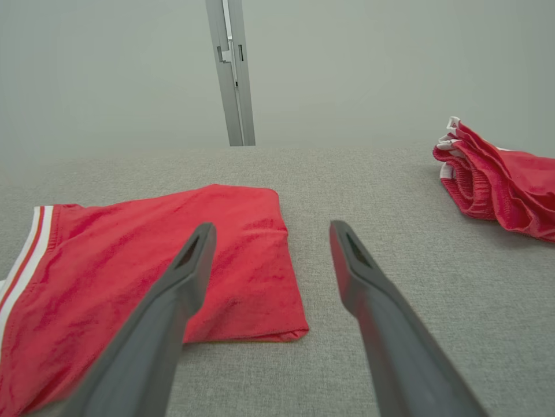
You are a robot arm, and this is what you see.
How far off is the point at <169, 84> from whoever took this picture? Roughly is fine.

The scene depth at the point at <169, 84> is 74 cm.

distance camera the point at <260, 171>
Roughly is fine.

Measured from the camera, the point at <260, 171> is 39 cm away.

how far is the point at <260, 171> from the point at <333, 57> in real life
Roughly is fine.

Between the point at <333, 57> and the point at <260, 171>, the distance is 44 cm.

What's the camera's distance to the point at <141, 283>? Roughly is fine.

Seen from the camera, the point at <141, 283> lies at a depth of 19 cm.

If you stretched a string from the point at <169, 84> straight to the point at <90, 255>, how long would it be? Roughly is fine.

Going straight from the point at <169, 84> to the point at <90, 255> covers 66 cm.

What's nearer the camera in this picture, the point at <277, 116> or the point at <1, 255>?

Looking at the point at <277, 116> and the point at <1, 255>, what sits nearer the lens is the point at <1, 255>.

What's the depth to the point at <333, 57>? Roughly is fine.

The distance from the camera to the point at <333, 57> comes out to 67 cm.

